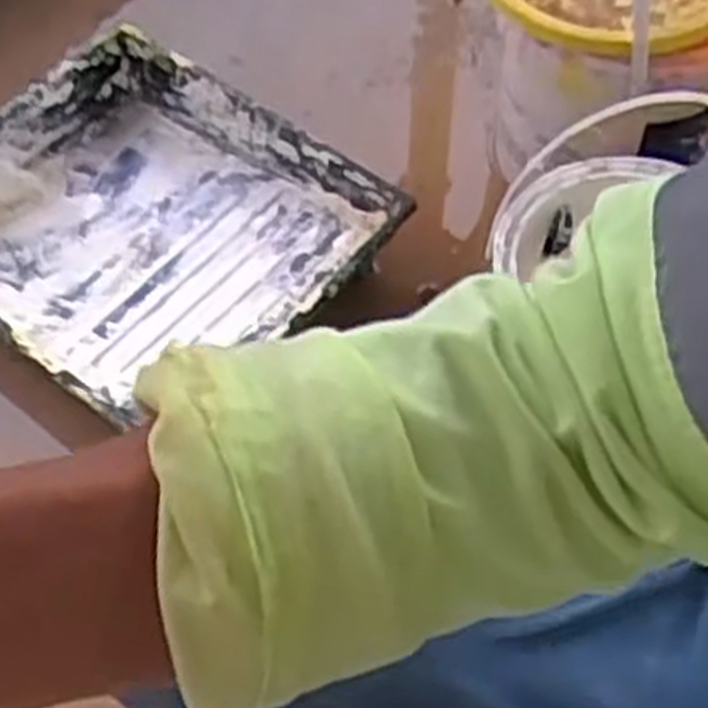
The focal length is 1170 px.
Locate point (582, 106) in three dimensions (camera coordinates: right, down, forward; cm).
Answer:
(16.3, -17.7, 86.9)

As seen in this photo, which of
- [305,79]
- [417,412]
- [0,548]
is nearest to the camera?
[0,548]

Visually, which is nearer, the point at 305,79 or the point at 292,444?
the point at 292,444

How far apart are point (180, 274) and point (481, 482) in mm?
677

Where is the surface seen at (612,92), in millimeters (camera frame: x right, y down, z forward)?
(180, -182, 847)

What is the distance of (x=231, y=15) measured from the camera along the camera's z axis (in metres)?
1.081

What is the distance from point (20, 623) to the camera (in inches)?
9.89

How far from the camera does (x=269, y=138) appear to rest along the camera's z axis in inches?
37.73

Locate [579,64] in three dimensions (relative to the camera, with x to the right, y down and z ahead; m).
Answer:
(0.152, -0.196, 0.823)

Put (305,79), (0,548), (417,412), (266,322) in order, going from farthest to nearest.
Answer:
(305,79)
(266,322)
(417,412)
(0,548)

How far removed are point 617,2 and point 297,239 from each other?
0.944 feet

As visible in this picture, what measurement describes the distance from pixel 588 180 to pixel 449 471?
1.614ft

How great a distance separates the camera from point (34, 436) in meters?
0.944

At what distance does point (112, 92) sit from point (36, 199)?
12.5 cm

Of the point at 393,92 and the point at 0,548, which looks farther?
the point at 393,92

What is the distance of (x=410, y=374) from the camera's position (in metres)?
0.290

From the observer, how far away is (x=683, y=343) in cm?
27.2

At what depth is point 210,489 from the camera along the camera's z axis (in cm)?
26.0

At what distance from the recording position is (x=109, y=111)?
1031 mm

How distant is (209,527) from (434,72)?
87.5cm

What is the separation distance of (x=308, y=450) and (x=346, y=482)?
0.041 feet

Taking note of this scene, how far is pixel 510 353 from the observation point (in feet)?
0.947

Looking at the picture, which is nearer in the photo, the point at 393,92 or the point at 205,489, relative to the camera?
the point at 205,489
